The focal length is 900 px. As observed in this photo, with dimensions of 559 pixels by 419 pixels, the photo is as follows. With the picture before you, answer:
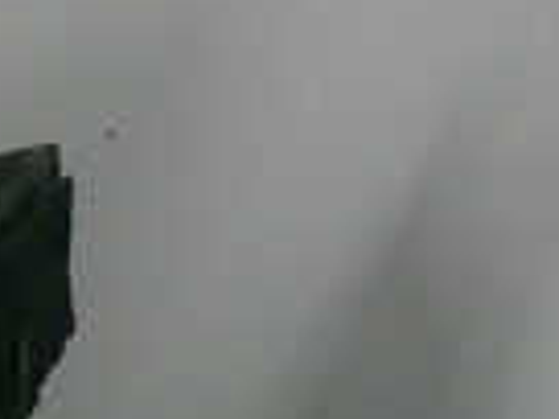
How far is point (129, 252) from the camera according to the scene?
0.173 metres

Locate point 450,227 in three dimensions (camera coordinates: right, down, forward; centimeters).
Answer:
(3.4, 0.3, 17.5)

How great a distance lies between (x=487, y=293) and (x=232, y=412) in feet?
0.173

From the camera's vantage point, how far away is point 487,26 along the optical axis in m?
0.187

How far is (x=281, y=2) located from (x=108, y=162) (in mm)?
50

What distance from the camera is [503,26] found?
187 mm

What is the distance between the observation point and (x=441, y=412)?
165 mm

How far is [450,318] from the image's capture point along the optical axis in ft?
0.557

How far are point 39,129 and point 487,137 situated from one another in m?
0.090

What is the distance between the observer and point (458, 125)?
18.1cm

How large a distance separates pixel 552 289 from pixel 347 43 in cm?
6.5

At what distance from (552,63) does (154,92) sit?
0.274 feet

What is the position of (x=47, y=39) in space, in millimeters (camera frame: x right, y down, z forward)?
(-48, -36, 185)

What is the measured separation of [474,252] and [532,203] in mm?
16

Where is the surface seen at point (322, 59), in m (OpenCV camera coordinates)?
(0.009, -0.031, 0.185)

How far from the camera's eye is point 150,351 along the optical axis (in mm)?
168

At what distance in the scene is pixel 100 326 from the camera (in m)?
0.169

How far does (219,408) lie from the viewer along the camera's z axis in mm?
165
